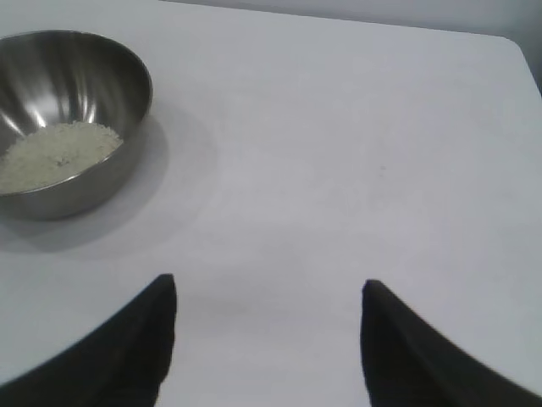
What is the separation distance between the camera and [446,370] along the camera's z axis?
0.258 feet

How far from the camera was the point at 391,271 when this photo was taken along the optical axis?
14.78 inches

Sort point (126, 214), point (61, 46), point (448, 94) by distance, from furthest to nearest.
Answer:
point (448, 94) > point (61, 46) > point (126, 214)

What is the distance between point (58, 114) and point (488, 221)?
1.472 feet

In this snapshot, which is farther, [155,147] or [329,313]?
[155,147]

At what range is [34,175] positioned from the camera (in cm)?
42.3

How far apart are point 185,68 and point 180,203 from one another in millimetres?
221

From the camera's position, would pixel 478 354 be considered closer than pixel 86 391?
No

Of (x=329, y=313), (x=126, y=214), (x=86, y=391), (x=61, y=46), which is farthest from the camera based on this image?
(x=61, y=46)

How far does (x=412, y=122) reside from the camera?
0.500 metres

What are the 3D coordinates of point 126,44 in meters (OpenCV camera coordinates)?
(-0.197, -0.200, 0.586)

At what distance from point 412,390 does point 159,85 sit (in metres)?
0.505

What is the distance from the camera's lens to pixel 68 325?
336 mm

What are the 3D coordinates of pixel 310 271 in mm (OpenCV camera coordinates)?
(31, 67, 373)

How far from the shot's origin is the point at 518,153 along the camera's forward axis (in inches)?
18.65

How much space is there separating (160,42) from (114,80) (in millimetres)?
156

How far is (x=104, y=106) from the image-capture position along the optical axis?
468mm

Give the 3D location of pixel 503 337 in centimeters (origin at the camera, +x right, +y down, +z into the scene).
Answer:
(17.9, 11.1, 34.2)

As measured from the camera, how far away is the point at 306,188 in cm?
43.2

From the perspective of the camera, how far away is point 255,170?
0.447 meters

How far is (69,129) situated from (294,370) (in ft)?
1.098

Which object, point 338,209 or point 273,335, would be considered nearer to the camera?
point 273,335

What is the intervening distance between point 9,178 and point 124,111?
0.410 feet
